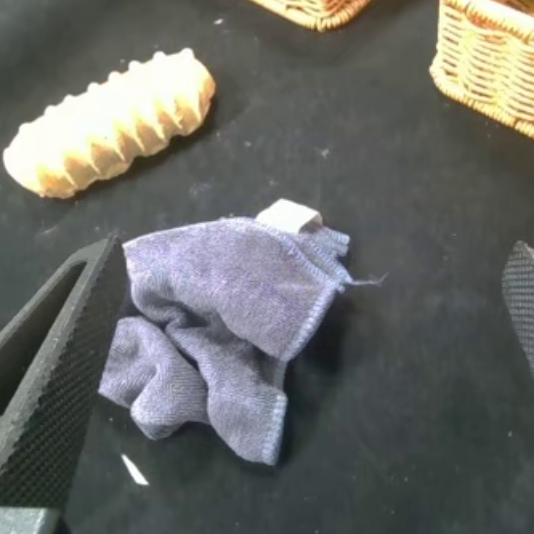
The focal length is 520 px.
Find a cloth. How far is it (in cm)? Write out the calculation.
Location: (223, 334)
Edge pixels: (150, 438), (287, 203)
Span in the image = sqrt((287 - 150)**2 + (438 - 203)**2) = 272 px
Real span ~ 13.7 cm
Distance = focal length * real span / span in the image = 520 * 13.7 / 272 = 26.2 cm
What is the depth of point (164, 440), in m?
0.266
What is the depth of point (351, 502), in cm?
23.1
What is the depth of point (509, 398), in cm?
23.3
